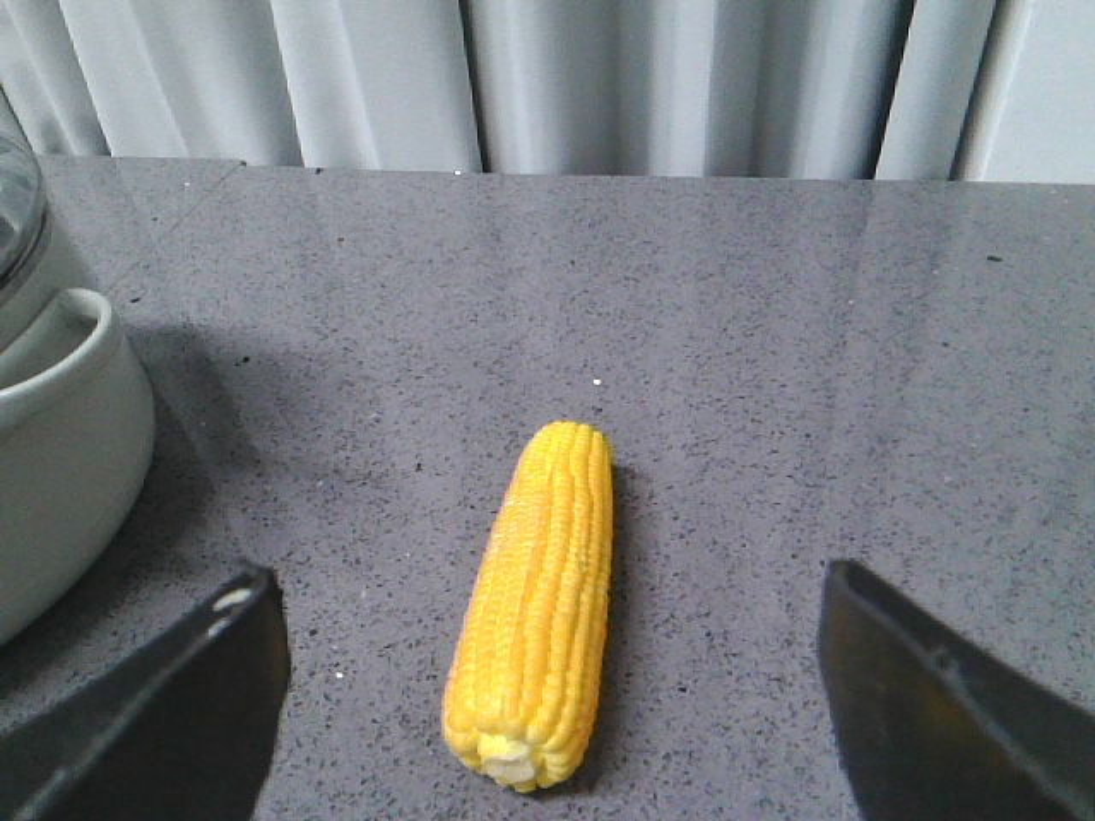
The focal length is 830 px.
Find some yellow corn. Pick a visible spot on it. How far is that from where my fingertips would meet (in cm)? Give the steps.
Where the fingertips would meet: pixel (559, 620), depth ≈ 11.7 cm
Yellow corn: pixel (522, 691), depth ≈ 26.5 cm
Forward = object depth − fingertip depth = 26.5 − 11.7 = 14.8 cm
Right of the fingertips ≈ -1.1 cm
Down from the fingertips ≈ 6.3 cm
Distance = √(forward² + right² + down²) = √(14.8² + (-1.1)² + 6.3²) = 16.1 cm
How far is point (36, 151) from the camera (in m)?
0.754
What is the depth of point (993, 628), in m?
0.325
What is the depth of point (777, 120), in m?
0.632
